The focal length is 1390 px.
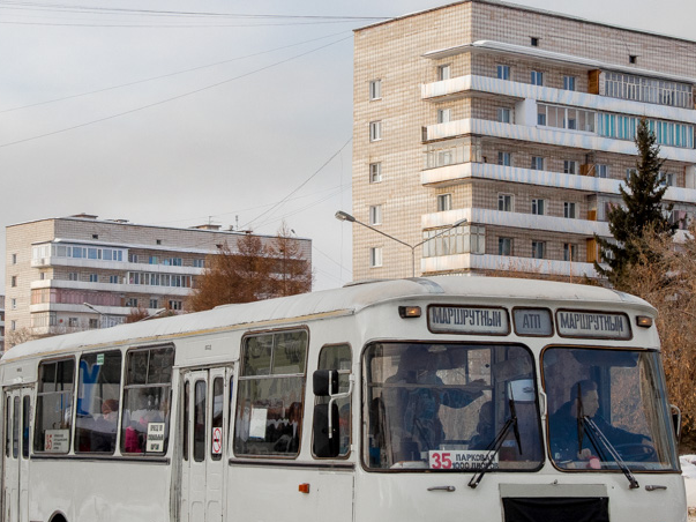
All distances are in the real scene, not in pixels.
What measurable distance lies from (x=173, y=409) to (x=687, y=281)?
136 feet

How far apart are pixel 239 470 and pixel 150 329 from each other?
8.83ft

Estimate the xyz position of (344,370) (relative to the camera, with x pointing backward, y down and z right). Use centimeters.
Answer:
(-965, 76, -2)

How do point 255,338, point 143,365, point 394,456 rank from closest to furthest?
1. point 394,456
2. point 255,338
3. point 143,365

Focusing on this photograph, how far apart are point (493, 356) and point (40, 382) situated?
7806mm

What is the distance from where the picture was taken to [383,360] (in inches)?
370

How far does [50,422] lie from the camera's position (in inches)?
611

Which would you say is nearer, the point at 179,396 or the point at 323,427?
the point at 323,427

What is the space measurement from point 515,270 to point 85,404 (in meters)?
64.0

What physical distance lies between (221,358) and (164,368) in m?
1.24

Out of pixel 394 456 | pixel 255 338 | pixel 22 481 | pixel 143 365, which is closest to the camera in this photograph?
pixel 394 456

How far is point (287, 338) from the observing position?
10.6m

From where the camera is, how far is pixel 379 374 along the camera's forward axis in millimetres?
9405

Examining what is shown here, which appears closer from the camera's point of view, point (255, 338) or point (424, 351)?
point (424, 351)

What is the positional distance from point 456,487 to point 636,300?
215cm

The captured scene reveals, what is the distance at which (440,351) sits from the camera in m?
9.46

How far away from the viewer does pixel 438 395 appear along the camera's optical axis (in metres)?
9.34

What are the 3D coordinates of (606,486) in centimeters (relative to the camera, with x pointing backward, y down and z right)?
(-942, 154, 177)

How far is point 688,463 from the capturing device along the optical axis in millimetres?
44824

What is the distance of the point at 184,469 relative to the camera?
12.0 metres

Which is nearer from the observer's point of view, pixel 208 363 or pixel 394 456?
pixel 394 456

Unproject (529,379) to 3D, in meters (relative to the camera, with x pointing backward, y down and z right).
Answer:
(-9.53, 0.82, 1.25)

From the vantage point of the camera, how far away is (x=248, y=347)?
11.2 m
